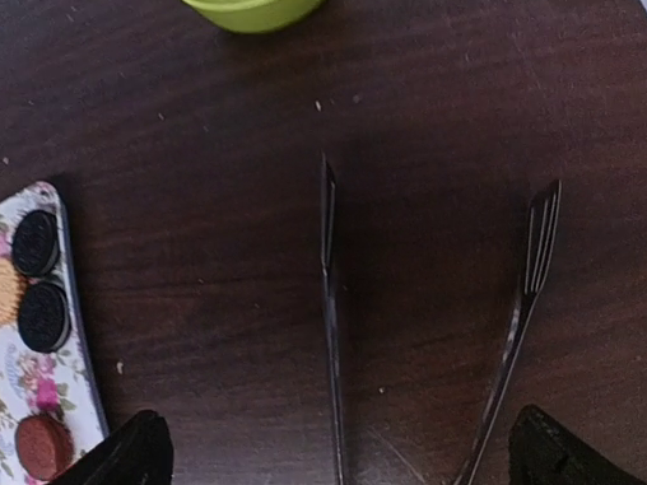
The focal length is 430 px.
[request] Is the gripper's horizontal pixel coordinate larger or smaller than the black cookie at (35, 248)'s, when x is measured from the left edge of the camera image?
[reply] Larger.
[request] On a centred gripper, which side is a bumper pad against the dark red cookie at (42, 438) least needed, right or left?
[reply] Right.
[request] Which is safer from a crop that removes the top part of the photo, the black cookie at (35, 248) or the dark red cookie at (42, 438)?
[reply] The dark red cookie.
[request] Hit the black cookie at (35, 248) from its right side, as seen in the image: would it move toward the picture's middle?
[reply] No.
